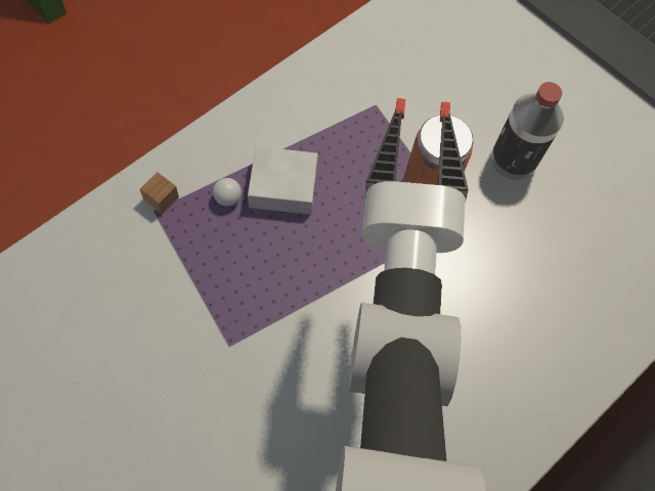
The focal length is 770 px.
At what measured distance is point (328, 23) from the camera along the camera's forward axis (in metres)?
2.328

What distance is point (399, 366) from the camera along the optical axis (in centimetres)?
60.0

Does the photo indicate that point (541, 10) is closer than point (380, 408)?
No

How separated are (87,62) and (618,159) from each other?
63.33 inches

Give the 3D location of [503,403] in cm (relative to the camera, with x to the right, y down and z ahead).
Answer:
(22.4, 20.1, 98.3)

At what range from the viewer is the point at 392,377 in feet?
1.930

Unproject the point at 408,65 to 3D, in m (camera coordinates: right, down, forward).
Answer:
(0.125, -0.277, 1.189)

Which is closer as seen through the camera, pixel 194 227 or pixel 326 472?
pixel 326 472

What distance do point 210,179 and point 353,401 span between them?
0.371 meters

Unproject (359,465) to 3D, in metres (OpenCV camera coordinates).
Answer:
(0.019, 0.133, 0.466)

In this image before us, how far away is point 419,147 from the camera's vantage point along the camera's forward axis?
98.3cm

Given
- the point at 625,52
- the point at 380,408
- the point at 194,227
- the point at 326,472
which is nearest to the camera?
the point at 380,408

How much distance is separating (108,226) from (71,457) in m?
0.308

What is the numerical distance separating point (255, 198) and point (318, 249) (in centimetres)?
11.0

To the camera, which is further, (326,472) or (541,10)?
(541,10)

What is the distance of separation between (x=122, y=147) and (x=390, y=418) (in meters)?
1.735

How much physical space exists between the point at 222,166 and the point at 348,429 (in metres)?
0.409

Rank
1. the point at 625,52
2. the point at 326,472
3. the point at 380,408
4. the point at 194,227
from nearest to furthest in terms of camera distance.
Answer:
the point at 380,408 < the point at 326,472 < the point at 194,227 < the point at 625,52

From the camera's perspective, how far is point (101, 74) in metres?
2.210

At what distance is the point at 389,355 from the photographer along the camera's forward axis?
622mm

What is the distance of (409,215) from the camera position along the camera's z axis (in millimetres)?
707

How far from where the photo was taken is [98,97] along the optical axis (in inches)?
85.72

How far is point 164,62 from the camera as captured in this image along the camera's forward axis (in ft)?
7.340
